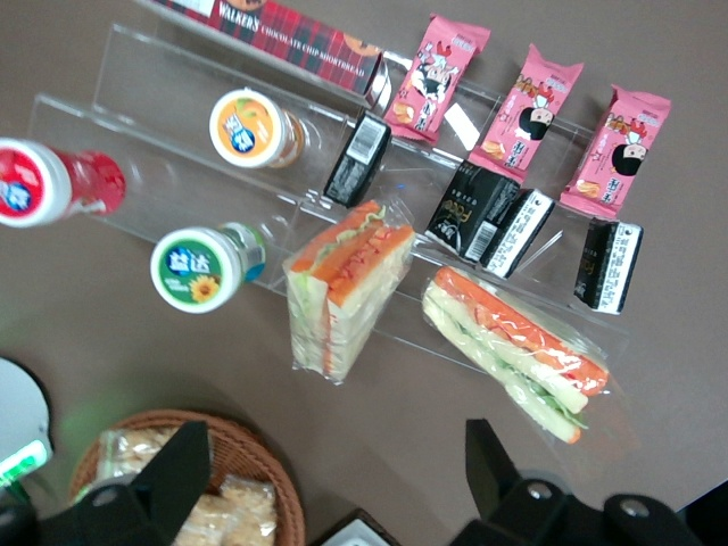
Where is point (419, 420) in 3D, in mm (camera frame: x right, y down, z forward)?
(62, 181, 541)

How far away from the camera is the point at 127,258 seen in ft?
1.727

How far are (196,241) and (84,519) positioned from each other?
0.206 m

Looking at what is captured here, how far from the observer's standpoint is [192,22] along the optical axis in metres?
0.365

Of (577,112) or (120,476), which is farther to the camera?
(120,476)

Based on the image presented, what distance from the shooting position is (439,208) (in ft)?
1.250

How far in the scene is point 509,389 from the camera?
28.8cm

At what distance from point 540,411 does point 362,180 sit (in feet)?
0.692

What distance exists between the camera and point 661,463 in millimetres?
529

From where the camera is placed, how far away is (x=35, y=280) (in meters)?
0.540

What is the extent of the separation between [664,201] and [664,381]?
21.0 centimetres

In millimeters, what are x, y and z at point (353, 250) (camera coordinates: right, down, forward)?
(-10, -15, 289)

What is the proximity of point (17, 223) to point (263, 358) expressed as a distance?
308 millimetres

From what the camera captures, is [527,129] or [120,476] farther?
[120,476]

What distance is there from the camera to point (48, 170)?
10.89 inches

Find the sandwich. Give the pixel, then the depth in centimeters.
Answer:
(519, 353), 28.9 centimeters

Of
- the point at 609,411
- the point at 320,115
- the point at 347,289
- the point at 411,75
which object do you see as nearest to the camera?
the point at 347,289

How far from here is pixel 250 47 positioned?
0.367 metres
